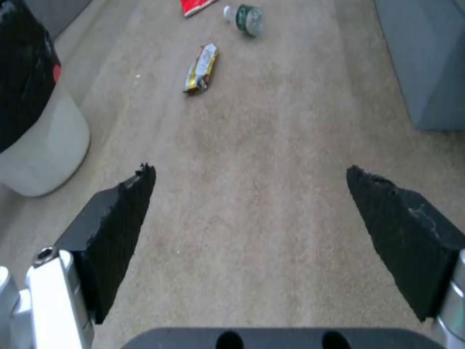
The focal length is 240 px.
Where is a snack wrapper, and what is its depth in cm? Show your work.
Location: (201, 71)
Edges: (193, 93), (209, 43)
Size in the image = sqrt((209 - 193)^2 + (93 - 43)^2) = 52 px
Physical size ≈ 15.1 cm
Distance from the camera = focal length * physical size / size in the image = 240 * 15.1 / 52 = 69.7 cm
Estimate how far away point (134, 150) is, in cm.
59.2
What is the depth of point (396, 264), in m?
0.092
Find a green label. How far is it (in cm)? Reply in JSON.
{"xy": [241, 15], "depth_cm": 70.7}
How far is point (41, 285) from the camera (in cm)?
6.0
